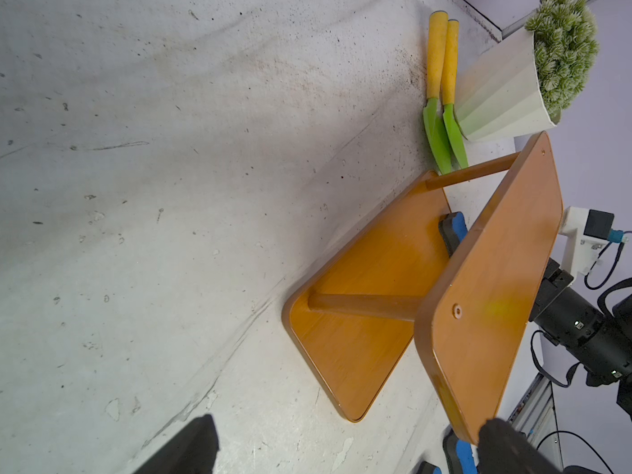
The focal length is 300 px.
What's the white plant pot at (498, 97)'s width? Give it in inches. 4.4
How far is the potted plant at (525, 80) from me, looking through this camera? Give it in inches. 15.6
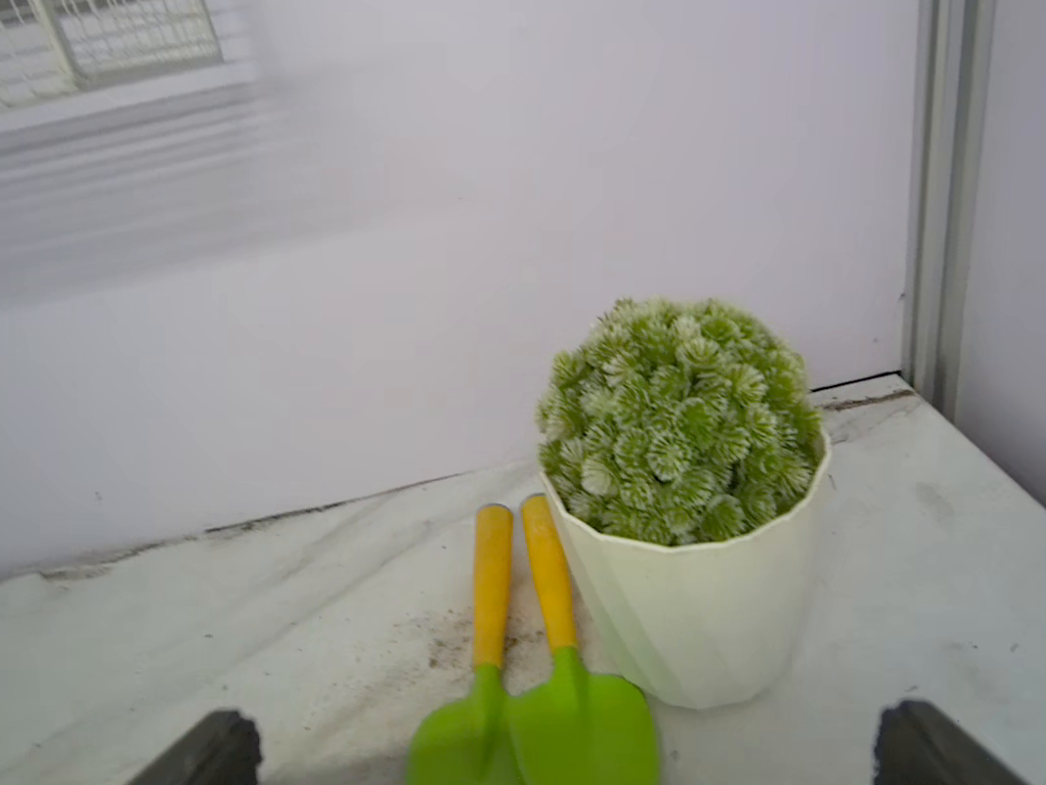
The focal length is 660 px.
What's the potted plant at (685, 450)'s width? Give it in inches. 4.9
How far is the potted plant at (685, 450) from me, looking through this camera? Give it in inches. 10.8
